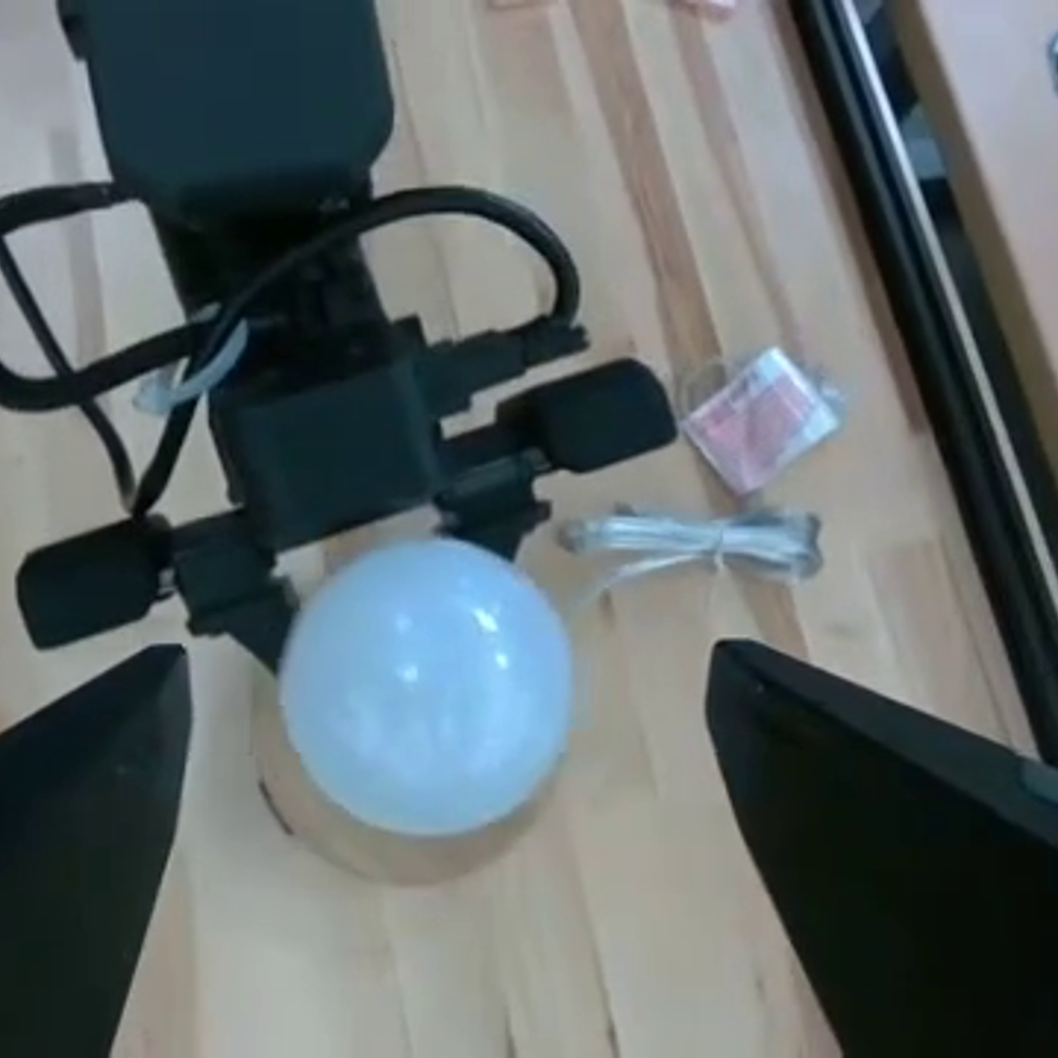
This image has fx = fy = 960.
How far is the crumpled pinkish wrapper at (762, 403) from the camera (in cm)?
54.4
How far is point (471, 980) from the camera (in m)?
0.441
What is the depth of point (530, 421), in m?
0.277
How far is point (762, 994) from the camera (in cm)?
44.5
